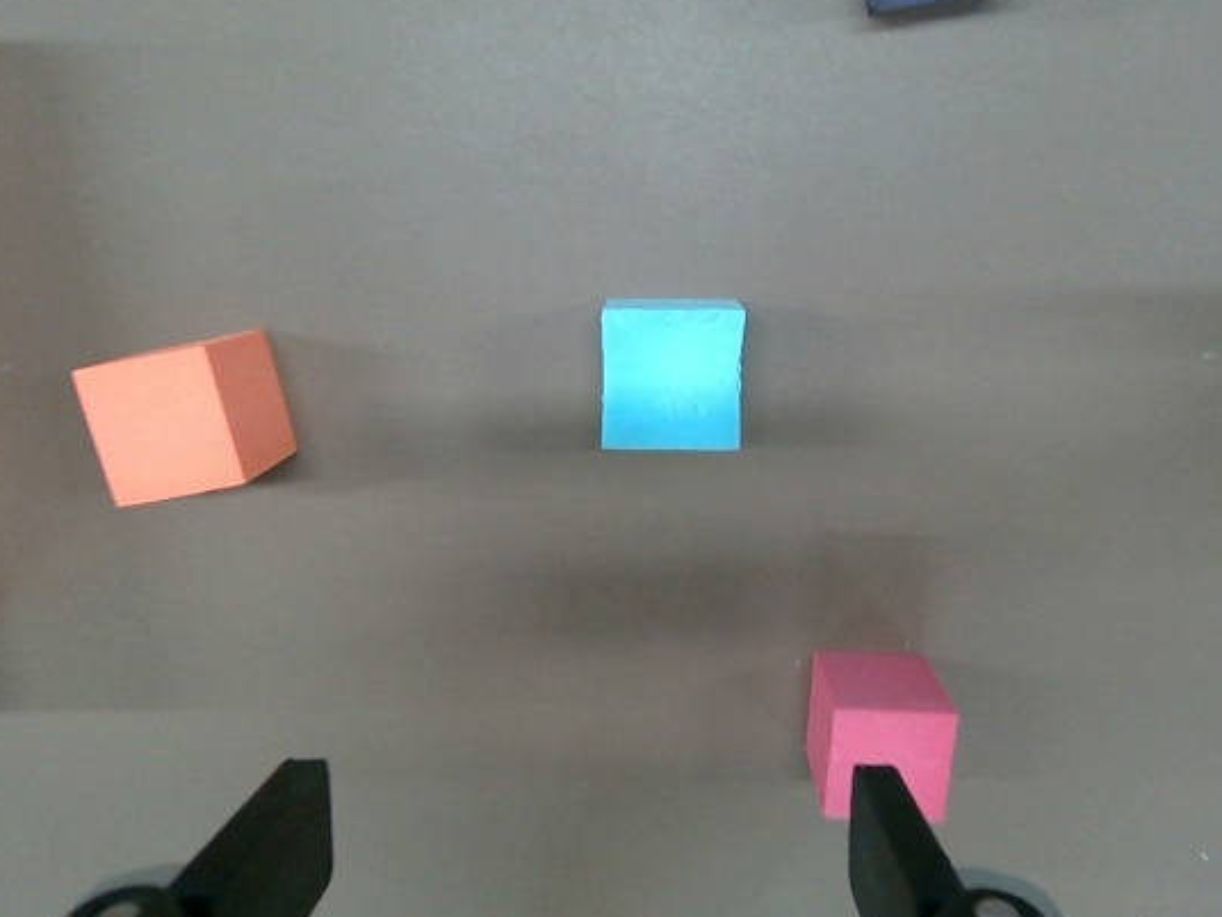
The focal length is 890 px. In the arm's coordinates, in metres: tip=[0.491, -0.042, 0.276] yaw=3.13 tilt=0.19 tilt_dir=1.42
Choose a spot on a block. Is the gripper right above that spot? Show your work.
Block: pixel (190, 418)
Going straight down, the gripper lands at: (638, 457)
Offset right in the image ≈ -0.190 m
Offset up in the image ≈ 0.020 m
Image right, in the arm's axes = (cos(yaw), sin(yaw)) = (cos(3.13), sin(3.13)) = (-1.000, 0.012)
Image up, in the arm's axes = (-sin(yaw), cos(yaw)) = (-0.012, -1.000)
Move = offset right · image right + offset up · image up = -0.190 · (-1.000, 0.012) + 0.020 · (-0.012, -1.000) = (0.190, -0.022) m
New position = tip + move = (0.491, -0.042) + (0.190, -0.022) = (0.681, -0.064) m
Length of the move = √(0.190² + (-0.022)²) = 0.191 m
Lined up (within 0.02 m)? 0.191 ≥ 0.02, so no
